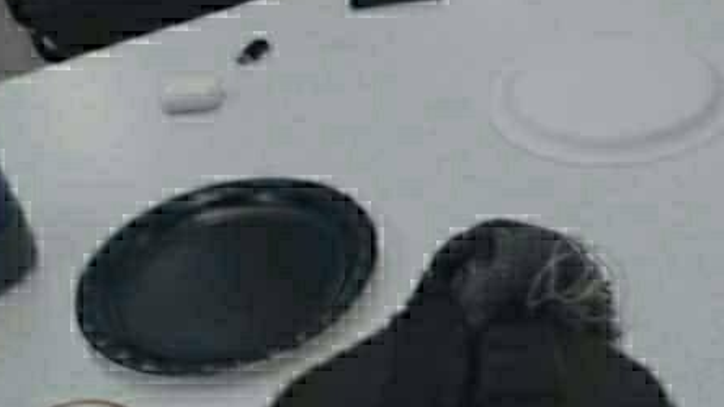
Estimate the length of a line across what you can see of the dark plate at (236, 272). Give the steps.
Physical span: about 21.3 cm
Endpoints: (78, 315), (375, 236)
Span in pixels = sqrt((375 - 78)^2 + (315 - 236)^2) = 307 px
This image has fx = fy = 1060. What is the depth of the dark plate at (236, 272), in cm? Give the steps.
Depth = focal length * physical span / span in pixels = 1060 * 21.3 / 307 = 73.5 cm
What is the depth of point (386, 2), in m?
1.10
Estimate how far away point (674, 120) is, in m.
0.88
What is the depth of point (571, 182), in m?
0.83
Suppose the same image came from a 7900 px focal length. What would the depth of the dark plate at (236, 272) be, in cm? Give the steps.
Depth = focal length * physical span / span in pixels = 7900 * 21.3 / 307 = 548.1 cm
